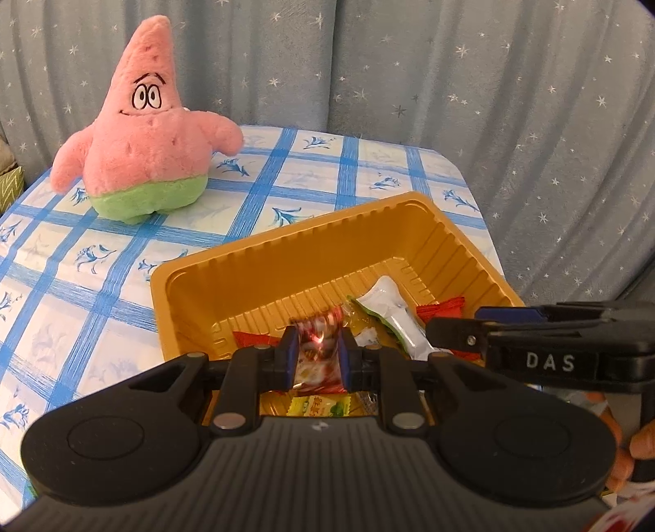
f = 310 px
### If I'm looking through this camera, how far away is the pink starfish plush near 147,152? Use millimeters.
263 millimeters

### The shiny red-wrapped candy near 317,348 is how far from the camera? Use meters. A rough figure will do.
0.15 meters

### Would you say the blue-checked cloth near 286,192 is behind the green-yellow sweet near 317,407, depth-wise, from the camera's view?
yes

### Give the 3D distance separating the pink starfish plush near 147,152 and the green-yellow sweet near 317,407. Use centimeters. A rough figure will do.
29 centimeters

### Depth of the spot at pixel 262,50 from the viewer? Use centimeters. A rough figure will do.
45 centimeters

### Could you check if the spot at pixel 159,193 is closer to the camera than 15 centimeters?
no

